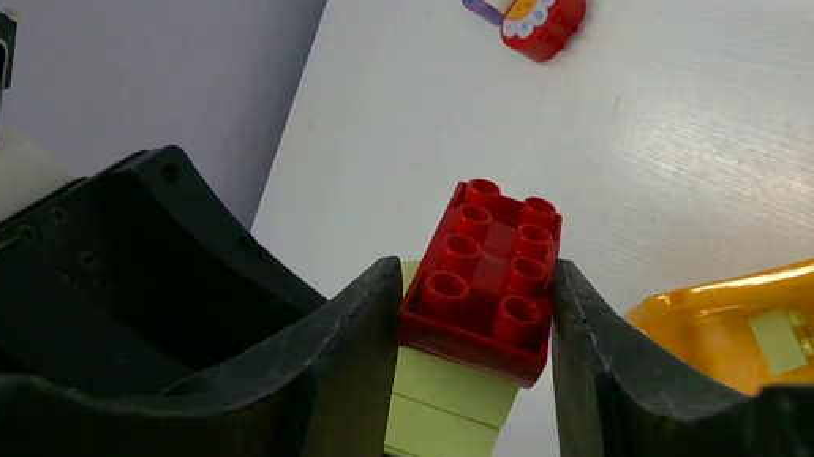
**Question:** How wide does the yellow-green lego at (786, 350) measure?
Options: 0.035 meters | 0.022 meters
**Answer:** 0.022 meters

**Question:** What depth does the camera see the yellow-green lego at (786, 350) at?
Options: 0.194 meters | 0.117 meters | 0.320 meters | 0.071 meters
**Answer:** 0.320 meters

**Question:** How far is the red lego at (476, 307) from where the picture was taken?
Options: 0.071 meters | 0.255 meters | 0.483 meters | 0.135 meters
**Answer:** 0.135 meters

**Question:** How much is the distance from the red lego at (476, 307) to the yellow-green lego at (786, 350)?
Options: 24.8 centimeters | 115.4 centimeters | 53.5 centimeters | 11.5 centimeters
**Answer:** 24.8 centimeters

